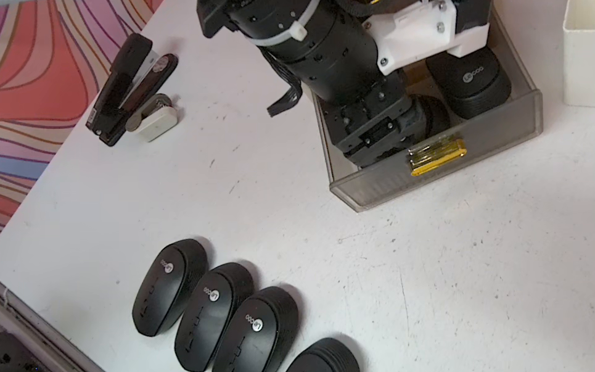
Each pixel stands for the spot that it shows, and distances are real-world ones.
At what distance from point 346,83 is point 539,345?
0.232 m

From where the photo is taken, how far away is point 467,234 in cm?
34.3

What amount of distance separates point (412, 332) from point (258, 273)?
17.5cm

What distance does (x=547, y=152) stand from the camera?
33.1cm

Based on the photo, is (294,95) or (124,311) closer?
(294,95)

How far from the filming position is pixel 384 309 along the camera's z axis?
359 millimetres

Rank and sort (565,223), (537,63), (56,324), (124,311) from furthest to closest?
(56,324), (124,311), (537,63), (565,223)

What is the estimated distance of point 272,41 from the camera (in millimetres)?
264

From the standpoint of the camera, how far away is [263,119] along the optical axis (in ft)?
1.777

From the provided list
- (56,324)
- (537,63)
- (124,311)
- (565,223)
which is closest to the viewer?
(565,223)

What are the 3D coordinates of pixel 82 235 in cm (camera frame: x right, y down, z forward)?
(-26.4, 5.9, 62.1)

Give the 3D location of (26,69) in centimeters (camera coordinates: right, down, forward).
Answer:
(-39.9, -16.9, 75.4)

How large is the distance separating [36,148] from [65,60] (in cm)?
14.1

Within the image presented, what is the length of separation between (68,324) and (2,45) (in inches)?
16.37

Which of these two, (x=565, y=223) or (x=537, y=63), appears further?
(x=537, y=63)

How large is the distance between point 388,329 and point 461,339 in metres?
0.063

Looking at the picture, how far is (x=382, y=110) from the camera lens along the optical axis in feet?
0.984

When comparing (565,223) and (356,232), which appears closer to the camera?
(565,223)

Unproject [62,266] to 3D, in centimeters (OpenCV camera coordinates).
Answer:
(-28.3, 9.4, 61.3)

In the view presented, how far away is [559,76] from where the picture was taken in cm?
35.3

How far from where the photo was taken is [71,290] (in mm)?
585

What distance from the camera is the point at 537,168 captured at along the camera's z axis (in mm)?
331

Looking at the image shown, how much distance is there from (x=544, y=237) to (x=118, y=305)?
0.459m
